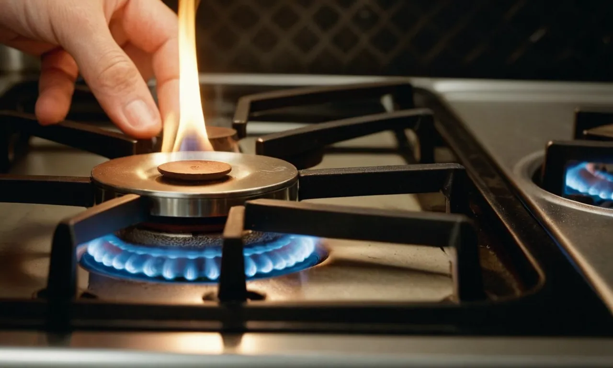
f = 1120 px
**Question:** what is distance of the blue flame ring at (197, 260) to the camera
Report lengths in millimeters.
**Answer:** Approx. 496 millimeters.

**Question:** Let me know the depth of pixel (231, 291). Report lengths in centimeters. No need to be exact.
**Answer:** Approx. 45 centimeters.

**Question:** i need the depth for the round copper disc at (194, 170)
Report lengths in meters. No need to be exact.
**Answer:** Approx. 0.52 meters.

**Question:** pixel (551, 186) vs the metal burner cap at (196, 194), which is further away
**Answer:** Pixel (551, 186).

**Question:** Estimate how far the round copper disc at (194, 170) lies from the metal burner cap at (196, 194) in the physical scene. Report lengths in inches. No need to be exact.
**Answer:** Approx. 1 inch.

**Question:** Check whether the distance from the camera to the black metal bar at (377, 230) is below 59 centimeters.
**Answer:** Yep.

